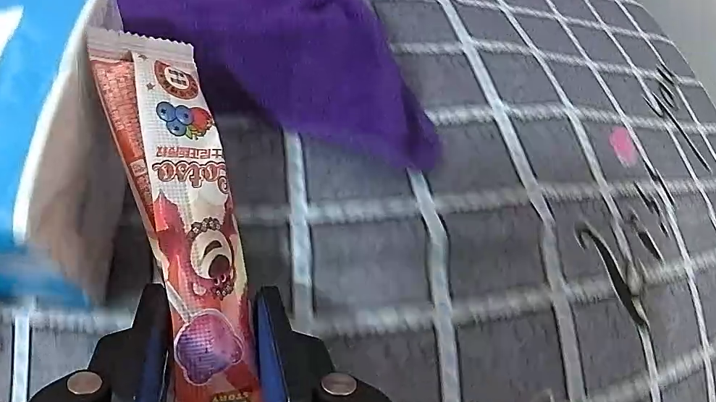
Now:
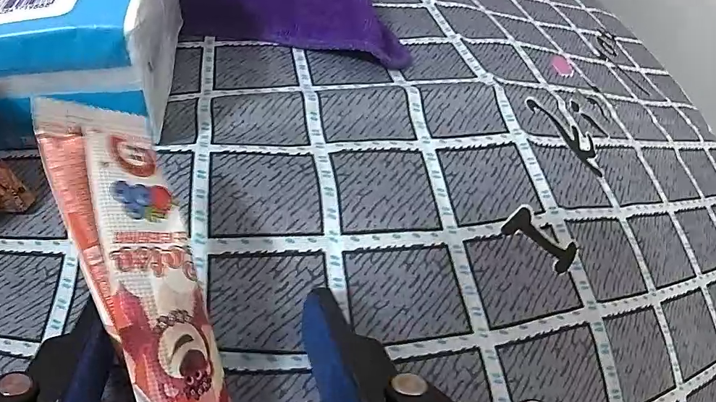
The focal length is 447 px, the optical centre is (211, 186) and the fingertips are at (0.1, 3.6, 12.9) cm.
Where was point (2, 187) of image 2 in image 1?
out of view
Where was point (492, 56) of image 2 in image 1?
[543, 139]
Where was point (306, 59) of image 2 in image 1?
[302, 154]
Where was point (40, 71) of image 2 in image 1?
out of view
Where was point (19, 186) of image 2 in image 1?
out of view
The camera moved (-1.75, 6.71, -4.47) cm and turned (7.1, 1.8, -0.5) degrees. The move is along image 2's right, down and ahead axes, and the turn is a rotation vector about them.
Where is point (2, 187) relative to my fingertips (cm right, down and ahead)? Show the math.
Same point in image 1: out of view, so can't triangulate
Depth by eye ~ 14.4 cm
Right of the camera ~ -7.3 cm
Down from the camera ~ 0.1 cm
From the fingertips = (right, down, depth) - fingertips = (-7.3, 0.1, 14.4) - (0.1, 3.6, 12.9) = (-7.4, -3.5, 1.5) cm
Would closing now pinch that exact spot? no
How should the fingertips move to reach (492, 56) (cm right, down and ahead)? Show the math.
Same point in image 1: (543, 139)
Lens distortion: too large to triangulate
Depth by eye ~ 19.0 cm
Right of the camera ~ 14.5 cm
Down from the camera ~ -6.7 cm
From the fingertips = (right, down, depth) - fingertips = (14.5, -6.7, 19.0) - (0.1, 3.6, 12.9) = (14.4, -10.3, 6.1) cm
Would closing now pinch that exact spot? no
